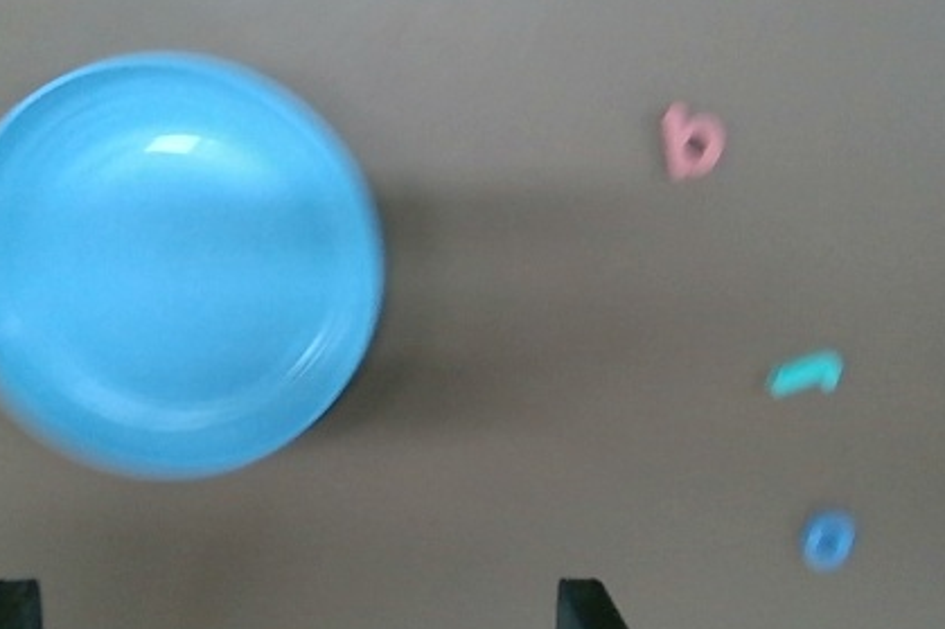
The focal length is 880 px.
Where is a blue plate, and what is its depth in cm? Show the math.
Pixel: (165, 255)
Edges: (163, 55), (163, 476)
Apparent size = 476 - 55 = 421 px
Real size ≈ 20.0 cm
Distance = focal length · real size / apparent size = 880 · 20.0 / 421 = 41.8 cm
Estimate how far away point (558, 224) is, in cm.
42.4
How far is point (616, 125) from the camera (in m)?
0.41
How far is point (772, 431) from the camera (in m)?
0.45
